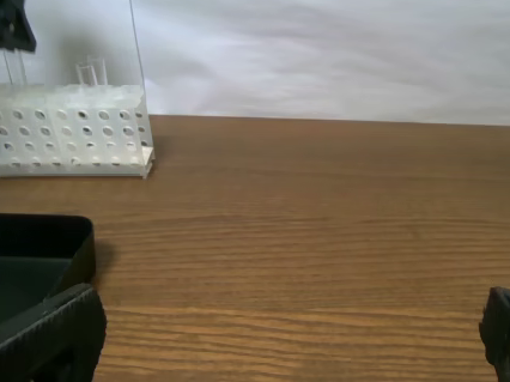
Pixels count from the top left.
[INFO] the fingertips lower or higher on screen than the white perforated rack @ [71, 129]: Lower
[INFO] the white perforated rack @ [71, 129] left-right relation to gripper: Left
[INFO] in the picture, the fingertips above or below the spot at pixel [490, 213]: Below
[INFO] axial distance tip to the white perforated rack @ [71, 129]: 33.1 cm
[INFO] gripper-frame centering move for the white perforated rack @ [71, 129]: 24.8 cm left and 7.2 cm down
